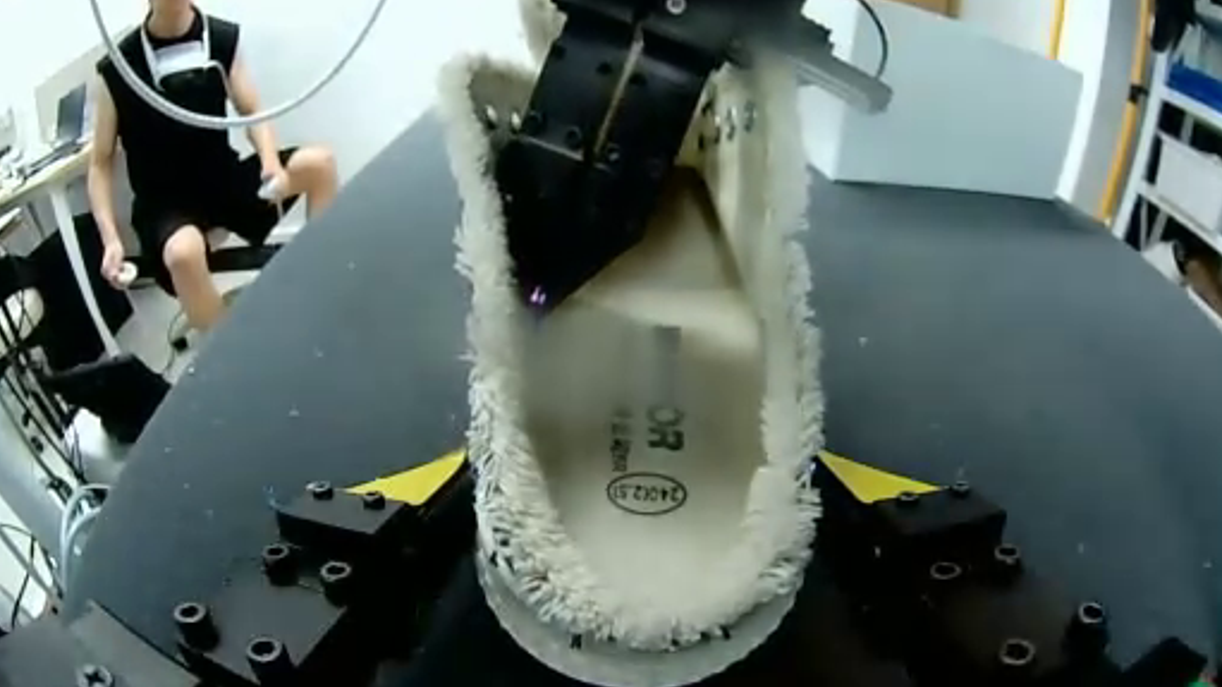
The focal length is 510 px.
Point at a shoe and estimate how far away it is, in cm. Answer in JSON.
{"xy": [646, 434], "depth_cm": 12.1}
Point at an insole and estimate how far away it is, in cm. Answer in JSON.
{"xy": [646, 386], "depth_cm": 13.2}
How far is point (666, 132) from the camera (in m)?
0.13
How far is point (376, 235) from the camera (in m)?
0.25
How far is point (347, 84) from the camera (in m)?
1.32
